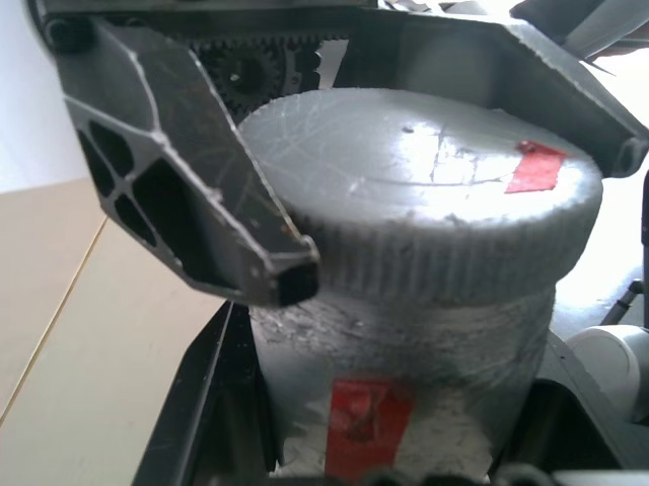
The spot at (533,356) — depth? 0.059 m
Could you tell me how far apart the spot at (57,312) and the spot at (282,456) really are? 0.398 m
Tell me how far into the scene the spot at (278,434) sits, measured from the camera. 0.065 m
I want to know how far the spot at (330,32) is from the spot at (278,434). 0.083 m
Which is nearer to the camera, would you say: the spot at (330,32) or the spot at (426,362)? the spot at (426,362)
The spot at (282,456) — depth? 0.066 m
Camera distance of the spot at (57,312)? 0.375 m
